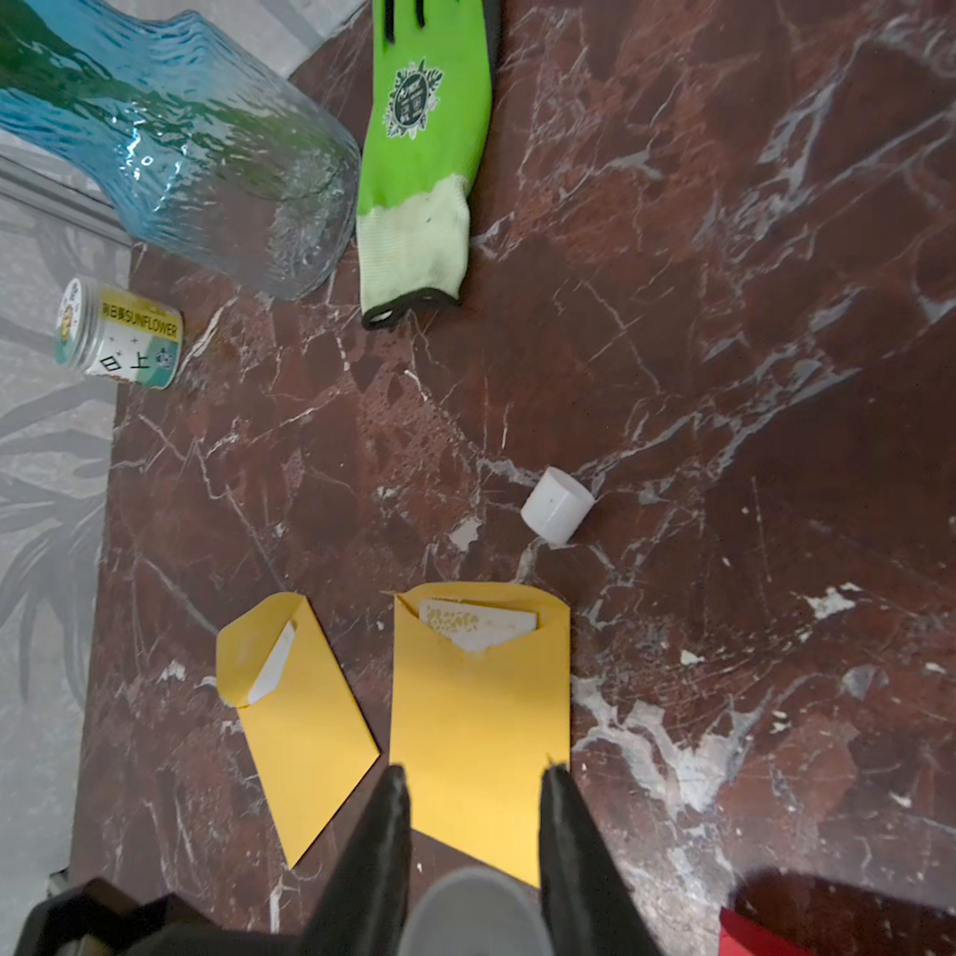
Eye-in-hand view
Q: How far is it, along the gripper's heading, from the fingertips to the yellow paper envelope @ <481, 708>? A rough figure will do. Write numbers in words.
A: twelve centimetres
